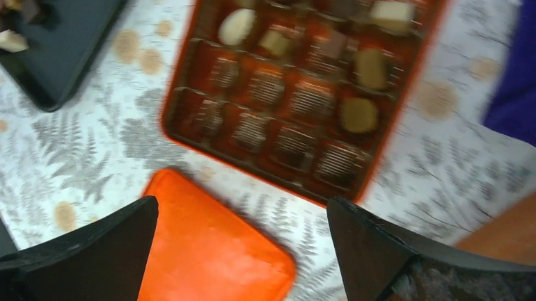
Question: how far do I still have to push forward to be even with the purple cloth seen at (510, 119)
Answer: 7.5 cm

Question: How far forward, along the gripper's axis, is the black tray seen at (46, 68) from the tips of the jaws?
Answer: 27.2 cm

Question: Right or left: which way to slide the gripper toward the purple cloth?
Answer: Right

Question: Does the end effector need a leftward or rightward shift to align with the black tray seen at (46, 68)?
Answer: Left

